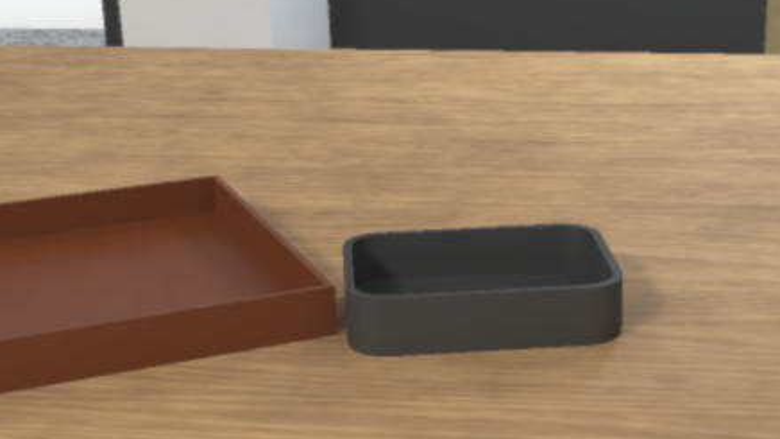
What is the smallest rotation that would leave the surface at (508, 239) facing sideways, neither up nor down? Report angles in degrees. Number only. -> 0
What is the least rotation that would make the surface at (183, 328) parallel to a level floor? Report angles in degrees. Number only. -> 90
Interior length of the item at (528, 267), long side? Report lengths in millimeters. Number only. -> 143
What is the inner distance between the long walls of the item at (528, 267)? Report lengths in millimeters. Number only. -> 106
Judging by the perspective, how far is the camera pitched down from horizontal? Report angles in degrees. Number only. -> 17
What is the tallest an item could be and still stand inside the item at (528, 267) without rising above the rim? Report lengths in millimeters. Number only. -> 28
